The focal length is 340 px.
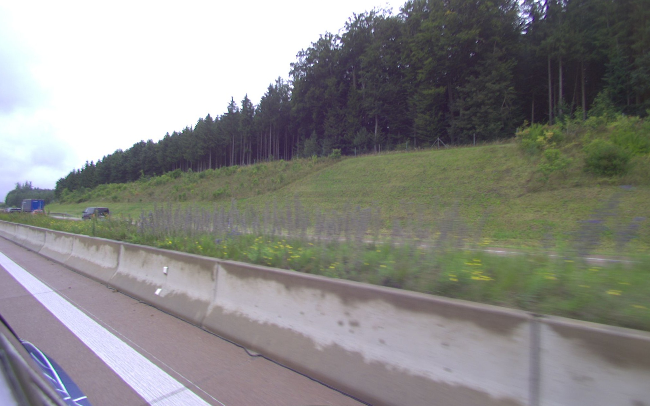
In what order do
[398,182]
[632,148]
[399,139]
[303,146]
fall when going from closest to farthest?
[632,148], [398,182], [399,139], [303,146]

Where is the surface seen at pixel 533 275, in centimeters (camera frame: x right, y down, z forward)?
(162, 54, 257)

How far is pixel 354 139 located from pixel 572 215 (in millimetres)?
43007

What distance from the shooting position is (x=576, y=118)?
39.3 meters

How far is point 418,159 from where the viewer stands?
1752 inches

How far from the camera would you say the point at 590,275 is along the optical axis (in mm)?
2493

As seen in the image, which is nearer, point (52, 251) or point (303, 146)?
point (52, 251)

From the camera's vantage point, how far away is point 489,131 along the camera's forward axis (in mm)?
45042

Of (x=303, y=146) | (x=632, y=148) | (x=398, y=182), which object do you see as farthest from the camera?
(x=303, y=146)

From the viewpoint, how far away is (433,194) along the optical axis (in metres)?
32.5

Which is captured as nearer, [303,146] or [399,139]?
[399,139]

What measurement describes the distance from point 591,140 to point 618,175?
870 centimetres

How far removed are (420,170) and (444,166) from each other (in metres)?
2.75

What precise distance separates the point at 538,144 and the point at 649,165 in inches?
402

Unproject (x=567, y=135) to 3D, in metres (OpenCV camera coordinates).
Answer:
(25.06, -6.54, 34.16)

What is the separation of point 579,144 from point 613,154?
8361mm

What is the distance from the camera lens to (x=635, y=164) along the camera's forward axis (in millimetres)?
25051

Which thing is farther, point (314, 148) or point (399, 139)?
point (314, 148)

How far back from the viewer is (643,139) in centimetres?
2784

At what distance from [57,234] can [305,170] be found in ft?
164

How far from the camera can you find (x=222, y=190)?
210 ft

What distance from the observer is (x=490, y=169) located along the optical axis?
3378 centimetres

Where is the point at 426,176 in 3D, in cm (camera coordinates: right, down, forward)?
(1191, -274, 3762)
